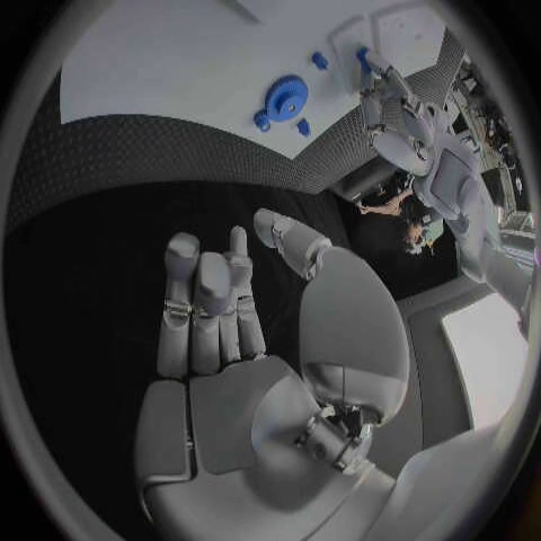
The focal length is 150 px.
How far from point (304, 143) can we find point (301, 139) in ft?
0.078

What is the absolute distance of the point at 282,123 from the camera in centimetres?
20.2

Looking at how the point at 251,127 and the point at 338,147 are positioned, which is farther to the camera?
the point at 338,147

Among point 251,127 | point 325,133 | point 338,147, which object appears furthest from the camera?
point 338,147

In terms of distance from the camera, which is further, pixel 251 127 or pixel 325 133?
pixel 325 133

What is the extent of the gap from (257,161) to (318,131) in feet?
0.448

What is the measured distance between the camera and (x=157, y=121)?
0.355ft

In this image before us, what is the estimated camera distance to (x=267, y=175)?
35.5 cm

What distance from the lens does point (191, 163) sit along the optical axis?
0.647 ft

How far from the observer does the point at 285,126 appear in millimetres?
211

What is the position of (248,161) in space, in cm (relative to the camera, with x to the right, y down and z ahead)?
(-3.4, -16.8, 26.7)

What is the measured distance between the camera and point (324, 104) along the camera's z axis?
18.3cm

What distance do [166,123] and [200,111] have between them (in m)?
0.040

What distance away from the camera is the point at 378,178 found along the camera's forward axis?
3.871 feet

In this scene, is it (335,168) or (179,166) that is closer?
(179,166)

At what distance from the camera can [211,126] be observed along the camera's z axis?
0.510 feet

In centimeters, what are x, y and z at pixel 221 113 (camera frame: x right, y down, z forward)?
(-5.4, -15.3, 14.3)

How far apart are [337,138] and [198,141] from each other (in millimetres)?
319

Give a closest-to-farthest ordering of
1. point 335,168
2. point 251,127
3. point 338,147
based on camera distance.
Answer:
point 251,127 → point 338,147 → point 335,168

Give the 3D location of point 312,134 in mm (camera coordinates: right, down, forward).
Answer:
(95, -221, 256)

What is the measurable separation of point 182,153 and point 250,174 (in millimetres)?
170

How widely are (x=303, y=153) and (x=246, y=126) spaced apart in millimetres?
193

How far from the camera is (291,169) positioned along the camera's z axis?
14.88 inches
